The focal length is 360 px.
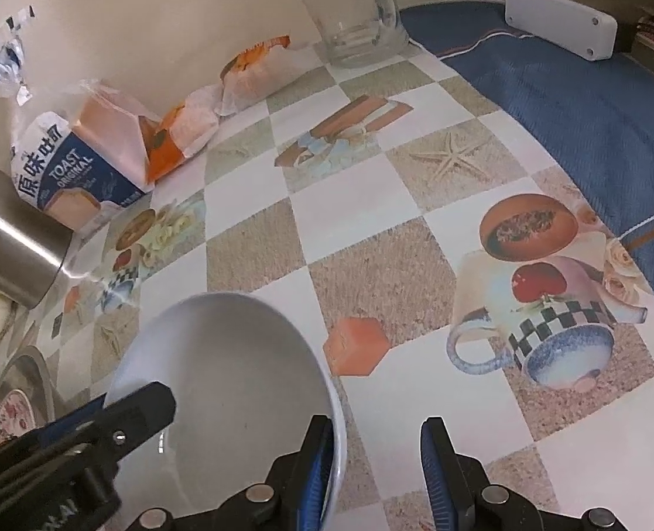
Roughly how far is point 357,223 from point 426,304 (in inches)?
2.51

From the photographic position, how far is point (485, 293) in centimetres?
14.9

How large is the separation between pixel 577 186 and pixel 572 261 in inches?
2.02

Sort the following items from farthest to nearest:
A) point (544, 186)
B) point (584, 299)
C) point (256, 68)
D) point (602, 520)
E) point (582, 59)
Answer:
point (256, 68) > point (582, 59) > point (544, 186) > point (584, 299) > point (602, 520)

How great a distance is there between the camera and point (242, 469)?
0.13m

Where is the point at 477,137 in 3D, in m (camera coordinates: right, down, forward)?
(0.089, -0.083, 0.200)

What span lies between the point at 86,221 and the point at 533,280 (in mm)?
404

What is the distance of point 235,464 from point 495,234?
6.27 inches

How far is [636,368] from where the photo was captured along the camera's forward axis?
0.10m

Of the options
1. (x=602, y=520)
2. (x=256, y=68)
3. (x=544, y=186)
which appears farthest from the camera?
(x=256, y=68)

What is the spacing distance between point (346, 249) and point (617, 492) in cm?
17.3

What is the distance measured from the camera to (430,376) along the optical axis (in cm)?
13.9

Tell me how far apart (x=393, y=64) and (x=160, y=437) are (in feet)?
1.07

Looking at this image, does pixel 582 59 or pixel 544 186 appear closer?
pixel 544 186

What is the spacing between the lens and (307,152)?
0.822ft

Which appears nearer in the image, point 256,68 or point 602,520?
point 602,520

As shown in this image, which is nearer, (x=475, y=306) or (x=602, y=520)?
(x=602, y=520)

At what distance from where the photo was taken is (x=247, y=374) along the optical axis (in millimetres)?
136

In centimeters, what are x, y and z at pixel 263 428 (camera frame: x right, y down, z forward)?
(-2.6, 6.2, 12.8)

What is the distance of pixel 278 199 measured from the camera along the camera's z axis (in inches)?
9.22

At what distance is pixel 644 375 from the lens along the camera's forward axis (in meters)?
0.10

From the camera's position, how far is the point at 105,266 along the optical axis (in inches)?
11.54

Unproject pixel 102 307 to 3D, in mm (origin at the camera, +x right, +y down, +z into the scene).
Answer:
(-195, 26, 265)
